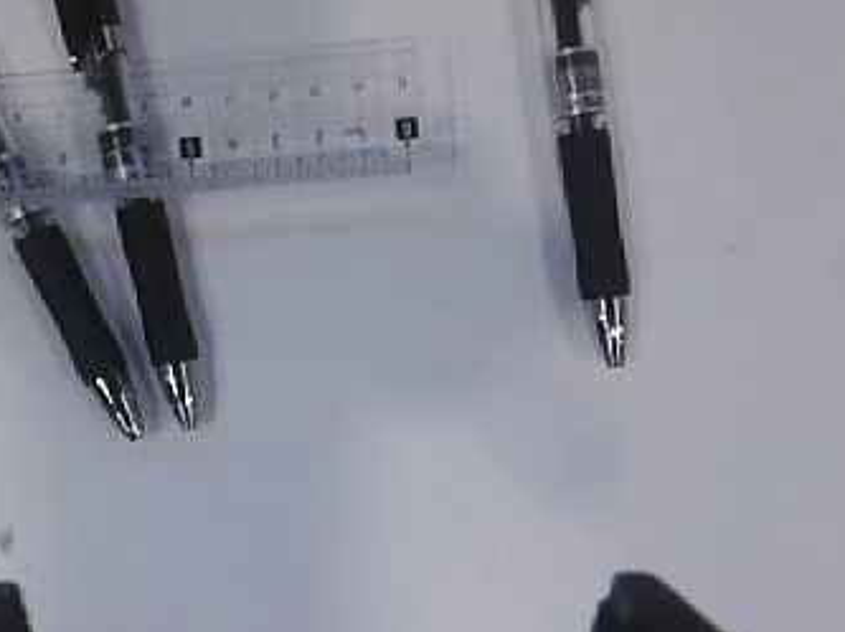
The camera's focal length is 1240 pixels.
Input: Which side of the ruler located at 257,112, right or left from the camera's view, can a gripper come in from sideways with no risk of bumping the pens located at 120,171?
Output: Right
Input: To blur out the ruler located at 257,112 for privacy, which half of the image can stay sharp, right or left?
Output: Right
